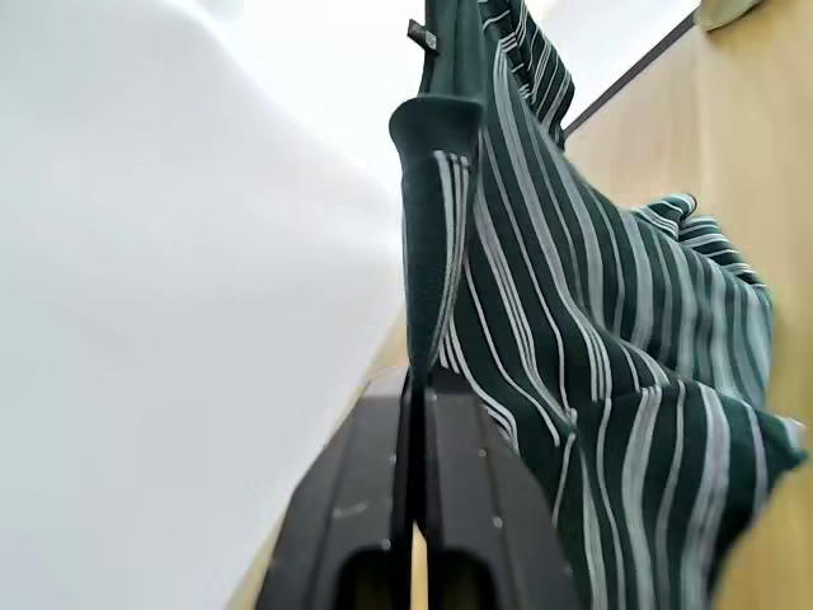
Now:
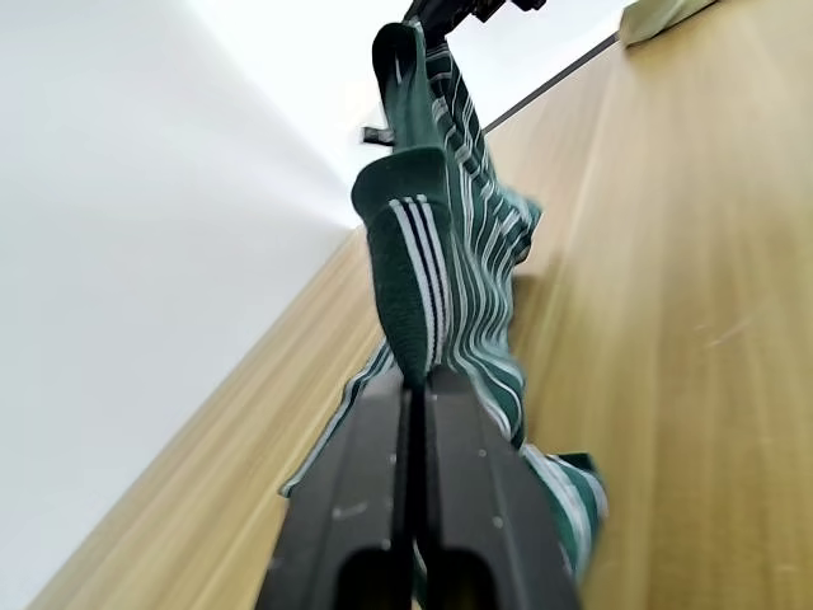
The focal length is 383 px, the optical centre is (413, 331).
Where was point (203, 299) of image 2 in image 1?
[286, 369]
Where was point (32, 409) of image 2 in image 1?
[156, 494]
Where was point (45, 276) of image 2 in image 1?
[155, 370]
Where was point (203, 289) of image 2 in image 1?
[285, 360]
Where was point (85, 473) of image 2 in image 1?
[205, 548]
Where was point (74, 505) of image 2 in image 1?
[198, 580]
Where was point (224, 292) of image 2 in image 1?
[302, 361]
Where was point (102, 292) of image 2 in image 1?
[203, 378]
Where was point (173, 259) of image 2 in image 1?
[257, 338]
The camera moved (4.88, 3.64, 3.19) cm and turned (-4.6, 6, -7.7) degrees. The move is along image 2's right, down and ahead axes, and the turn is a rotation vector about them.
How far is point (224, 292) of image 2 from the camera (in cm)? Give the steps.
Match in image 1: (302, 361)
Lens distortion: small
Without the rotation = (302, 361) rotated by (4.6, -6, 7.7) degrees = (256, 312)
Disparity in x = 256 - 224 = 32 px
Pixels from centre = 256 - 413 = -157 px
Depth = (focal length * move right - pixels from centre * move ahead) / disparity = (383 * 4.88 - (-157) * 3.19) / 32 = (1869.04 - (-500.83)) / 32 = 2369.87 / 32 = 74.1 cm
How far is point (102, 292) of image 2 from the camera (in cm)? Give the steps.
Match in image 1: (203, 378)
Lens distortion: small
Without the rotation = (203, 378) rotated by (4.6, -6, 7.7) degrees = (146, 316)
Disparity in x = 146 - 102 = 44 px
Pixels from centre = 146 - 413 = -267 px
Depth = (focal length * move right - pixels from centre * move ahead) / disparity = (383 * 4.88 - (-267) * 3.19) / 44 = (1869.04 - (-851.73)) / 44 = 2720.77 / 44 = 61.8 cm
